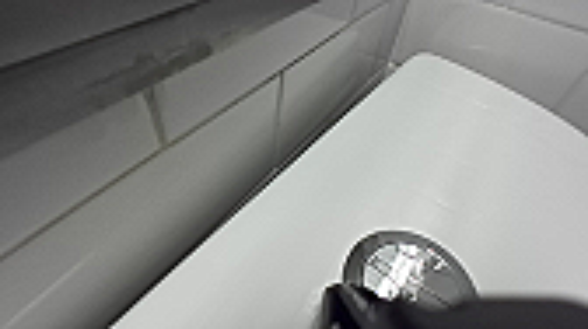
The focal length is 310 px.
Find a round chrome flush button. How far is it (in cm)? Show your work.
Position in the image: (400, 264)
Edges: (354, 251), (473, 290)
Apparent span = sqrt((473 - 354)^2 + (290 - 251)^2) = 125 px
Actual span: about 5.8 cm
Distance = focal length * actual span / apparent span = 310 * 5.8 / 125 = 14.4 cm
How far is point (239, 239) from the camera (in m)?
0.16
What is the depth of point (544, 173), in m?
0.21
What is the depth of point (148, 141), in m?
0.12
